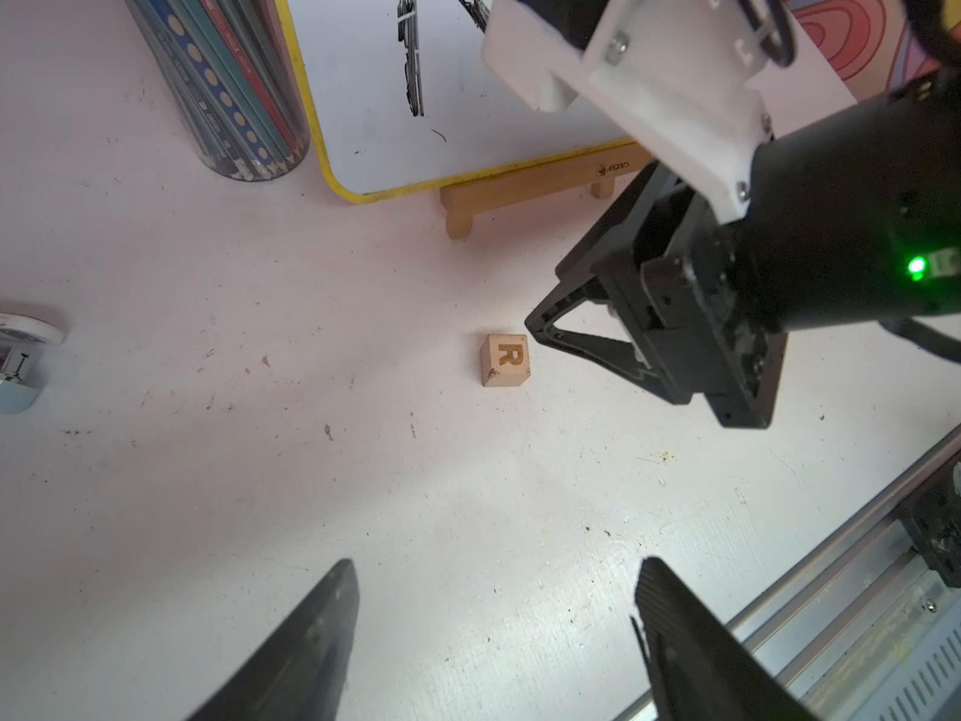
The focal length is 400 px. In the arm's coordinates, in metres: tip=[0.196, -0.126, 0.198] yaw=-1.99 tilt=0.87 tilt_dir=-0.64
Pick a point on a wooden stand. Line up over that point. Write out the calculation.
Wooden stand: pixel (478, 196)
Where the gripper would land: (424, 545)
Gap right in the picture ≈ 0.019 m
Gap up in the picture ≈ 0.220 m
Picture right, in the arm's axes = (cos(yaw), sin(yaw)) = (cos(-1.99), sin(-1.99)) = (-0.407, -0.913)
Picture up, in the arm's axes = (-sin(yaw), cos(yaw)) = (0.913, -0.407)
Move = gap right * picture right + gap up * picture up = 0.019 * (-0.407, -0.913) + 0.220 * (0.913, -0.407) = (0.193, -0.107) m
New position = tip + move = (0.196, -0.126) + (0.193, -0.107) = (0.389, -0.233) m
Length of the move = sqrt(0.193^2 + (-0.107)^2) = 0.221 m
Lined up before moving (within 0.02 m)? 0.221 >= 0.02, so no
